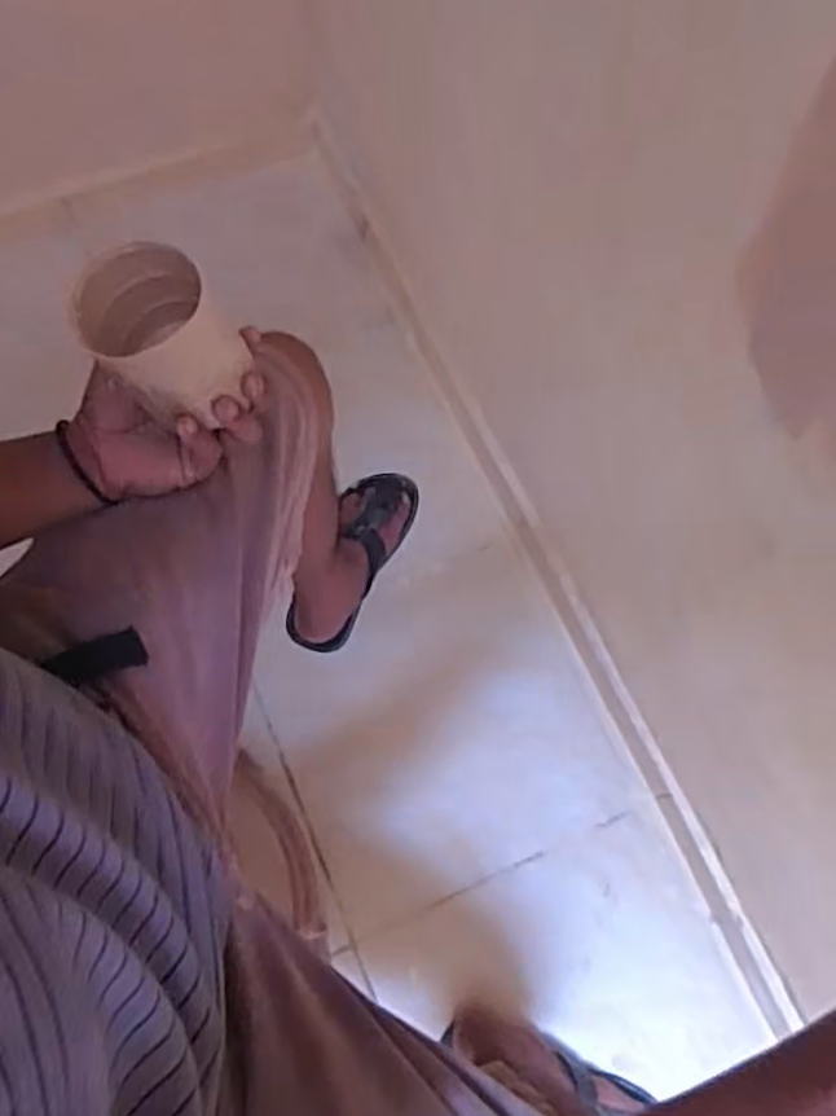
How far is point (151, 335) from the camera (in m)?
0.52
